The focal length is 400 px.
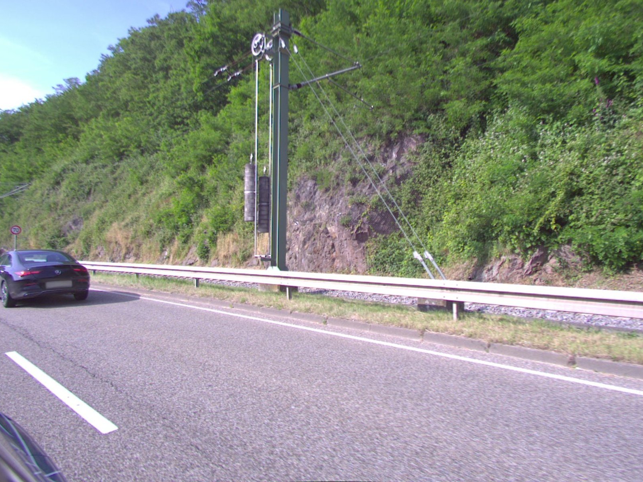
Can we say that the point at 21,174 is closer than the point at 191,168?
No

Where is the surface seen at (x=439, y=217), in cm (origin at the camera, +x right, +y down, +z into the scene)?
(509, -96, 1710)

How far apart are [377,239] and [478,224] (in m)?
5.37

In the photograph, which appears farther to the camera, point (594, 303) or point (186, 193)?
point (186, 193)

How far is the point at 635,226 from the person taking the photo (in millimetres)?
10917

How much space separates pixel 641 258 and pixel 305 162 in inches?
624

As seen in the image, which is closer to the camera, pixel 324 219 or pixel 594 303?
pixel 594 303

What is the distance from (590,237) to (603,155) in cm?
298

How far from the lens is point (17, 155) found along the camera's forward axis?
70.9 m

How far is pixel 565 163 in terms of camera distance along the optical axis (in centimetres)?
1242

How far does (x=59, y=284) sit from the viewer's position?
9.12 m

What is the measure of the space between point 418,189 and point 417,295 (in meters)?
12.6

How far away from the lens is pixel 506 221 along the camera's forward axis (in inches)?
498

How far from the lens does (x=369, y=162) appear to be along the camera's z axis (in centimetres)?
1963

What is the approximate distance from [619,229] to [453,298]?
813cm

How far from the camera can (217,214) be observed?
27079mm

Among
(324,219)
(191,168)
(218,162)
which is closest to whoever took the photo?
(324,219)

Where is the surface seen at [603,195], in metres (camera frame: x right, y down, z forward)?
(8.47, -1.32, 11.71)

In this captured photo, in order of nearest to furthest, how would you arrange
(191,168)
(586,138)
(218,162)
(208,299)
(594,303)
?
(594,303), (208,299), (586,138), (218,162), (191,168)

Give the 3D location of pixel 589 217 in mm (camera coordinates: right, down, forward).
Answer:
(8173, -694, 11904)

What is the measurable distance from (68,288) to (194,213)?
20.9 m

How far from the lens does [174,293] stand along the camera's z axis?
37.7 feet

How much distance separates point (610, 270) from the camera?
37.7 ft
